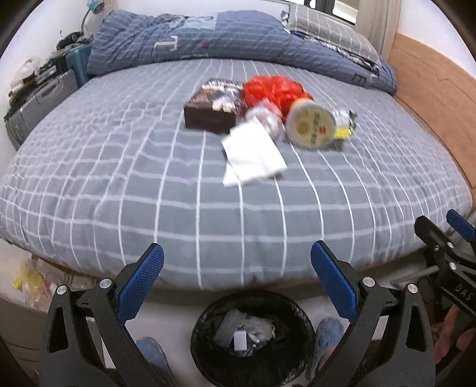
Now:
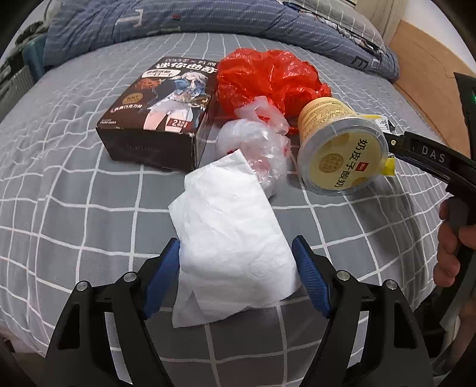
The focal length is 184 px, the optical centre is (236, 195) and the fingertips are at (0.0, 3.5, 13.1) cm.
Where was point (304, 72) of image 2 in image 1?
[292, 87]
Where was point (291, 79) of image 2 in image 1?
[284, 91]
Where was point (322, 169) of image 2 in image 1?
[299, 131]
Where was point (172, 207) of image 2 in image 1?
[224, 142]
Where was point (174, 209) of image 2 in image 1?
[225, 143]
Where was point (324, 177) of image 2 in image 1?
[301, 137]
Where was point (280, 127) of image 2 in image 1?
[276, 112]
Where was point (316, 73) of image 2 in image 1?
[301, 88]
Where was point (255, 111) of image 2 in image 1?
[263, 105]
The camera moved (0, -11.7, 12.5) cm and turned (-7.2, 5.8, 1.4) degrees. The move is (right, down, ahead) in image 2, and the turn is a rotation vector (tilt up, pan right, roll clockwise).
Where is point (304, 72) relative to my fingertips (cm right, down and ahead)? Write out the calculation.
In image 1: (292, 87)
Lens distortion: significant, but it mostly cancels in the depth
Without the rotation = (292, 87) rotated by (7.2, -5.8, -1.4) degrees = (273, 55)
Shift in x = 273 - 304 = -31 px
Pixels from centre = 273 - 236 = 37 px
Depth = (focal length × move right - pixels from centre × move ahead) / shift = (184 × 0 - 37 × 12.5) / (-31) = (0 - 462.5) / (-31) = -462.5 / (-31) = 14.9 cm
Right of the camera ≈ 7.1 cm
Down from the camera ≈ -12.7 cm
From the fingertips = (right, down, depth) - fingertips = (7.1, -12.7, 14.9) - (0.0, 3.5, 13.1) = (7.1, -16.2, 1.8) cm
Between the fingers? no
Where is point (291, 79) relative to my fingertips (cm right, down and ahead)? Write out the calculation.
In image 1: (284, 91)
Lens distortion: too large to triangulate
Depth by eye ≈ 15.4 cm
Right of the camera ≈ 5.7 cm
Down from the camera ≈ -11.9 cm
From the fingertips = (right, down, depth) - fingertips = (5.7, -11.9, 15.4) - (0.0, 3.5, 13.1) = (5.7, -15.4, 2.3) cm
Between the fingers? no
